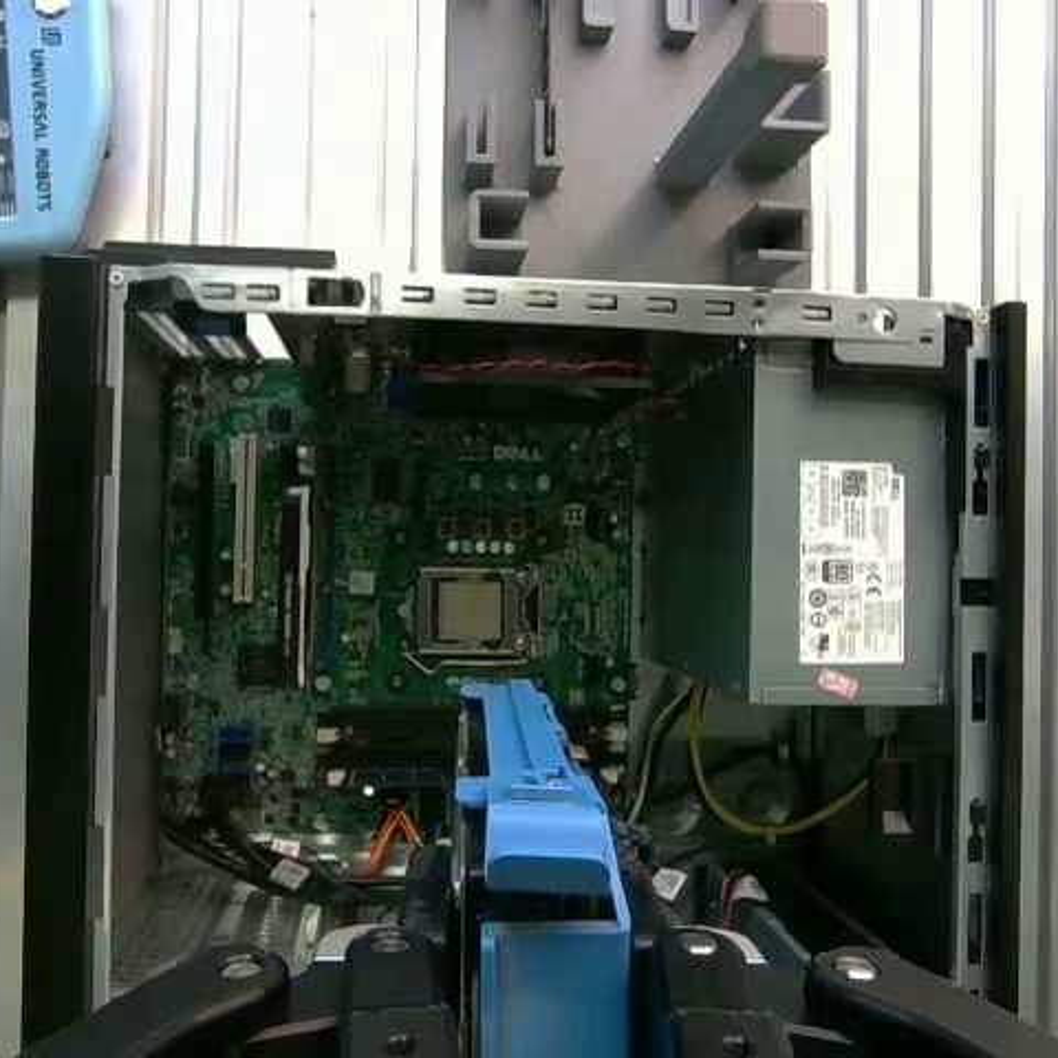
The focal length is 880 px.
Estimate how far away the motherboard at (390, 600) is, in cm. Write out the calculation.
Physical size: about 24.6 cm
Endpoints: (167, 595), (636, 607)
Size in the image = sqrt((636 - 167)^2 + (607 - 595)^2) = 469 px
Depth = focal length * physical size / size in the image = 880 * 24.6 / 469 = 46.2 cm
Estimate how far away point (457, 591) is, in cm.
45.6
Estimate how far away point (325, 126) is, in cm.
47.3
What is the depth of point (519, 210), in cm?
44.6
